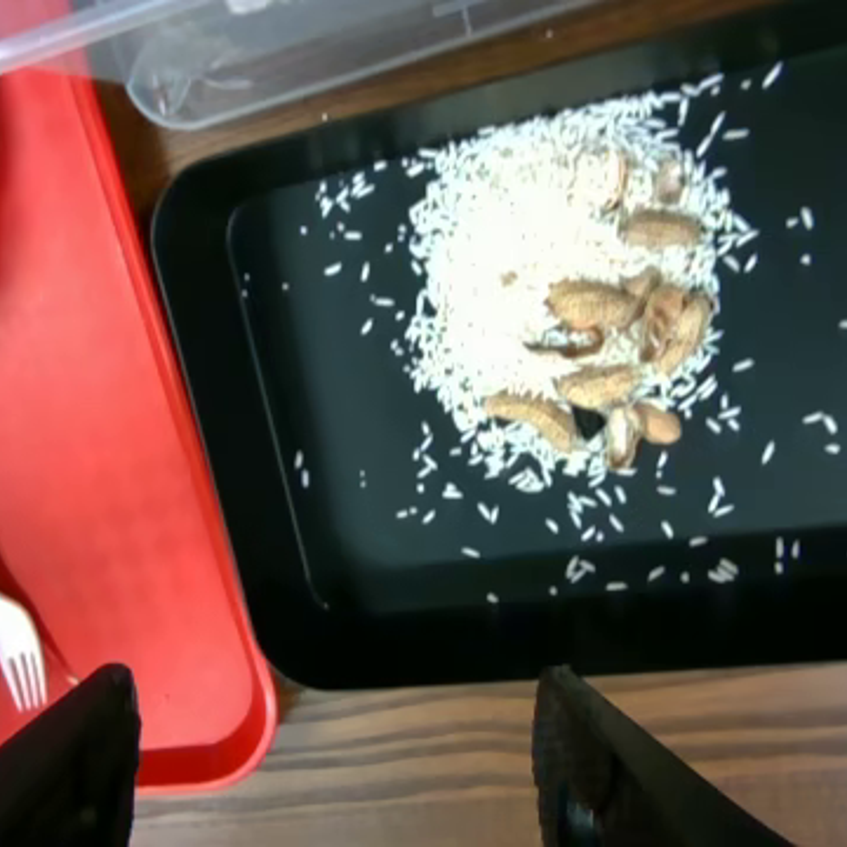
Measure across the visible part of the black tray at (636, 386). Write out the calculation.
Physical size ≈ 19.6 cm
Edges: (617, 52), (653, 670)
Size in pixels = √((653 − 617)² + (670 − 52)²) = 619 px
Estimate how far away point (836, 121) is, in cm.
22.4
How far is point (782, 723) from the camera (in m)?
0.270
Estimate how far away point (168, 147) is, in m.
0.275
